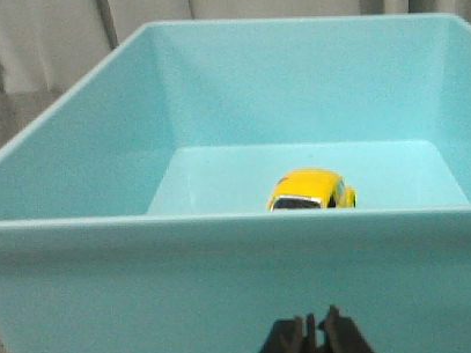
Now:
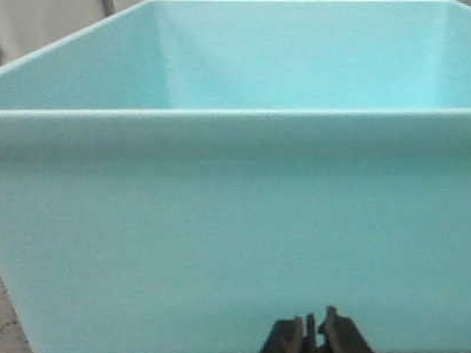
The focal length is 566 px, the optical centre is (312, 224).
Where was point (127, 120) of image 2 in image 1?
[131, 229]
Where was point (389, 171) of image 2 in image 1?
[392, 265]
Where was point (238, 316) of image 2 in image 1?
out of view
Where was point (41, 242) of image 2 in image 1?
[49, 336]
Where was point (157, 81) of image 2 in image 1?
[159, 110]
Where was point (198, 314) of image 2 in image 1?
out of view
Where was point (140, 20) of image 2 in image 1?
[139, 52]
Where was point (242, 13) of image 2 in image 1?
[242, 37]
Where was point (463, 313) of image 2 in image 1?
out of view
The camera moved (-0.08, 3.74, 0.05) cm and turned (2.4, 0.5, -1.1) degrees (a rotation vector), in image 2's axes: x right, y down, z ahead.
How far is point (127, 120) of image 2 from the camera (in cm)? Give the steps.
Match in image 1: (131, 229)
Lens distortion: small
With the camera's turn undone = (131, 229) rotated by (-2.4, -0.5, 1.1) degrees = (125, 249)
Disparity in y = 249 − 120 = 129 px
Pixels from centre = 249 − 224 = 25 px
Depth = (focal length × move down − pixels from centre × move ahead) / disparity = (566 × 3.74 − 25 × 0.05) / 129 = (2116.84 − 1.25) / 129 = 2115.59 / 129 = 16.4 cm
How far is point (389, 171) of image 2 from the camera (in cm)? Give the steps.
Match in image 1: (392, 265)
Lens distortion: small
With the camera's turn undone = (392, 265) rotated by (-2.4, -0.5, 1.1) degrees = (386, 290)
Disparity in y = 290 − 171 = 119 px
Pixels from centre = 290 − 224 = 66 px
Depth = (focal length × move down − pixels from centre × move ahead) / disparity = (566 × 3.74 − 66 × 0.05) / 119 = (2116.84 − 3.3) / 119 = 2113.54 / 119 = 17.8 cm
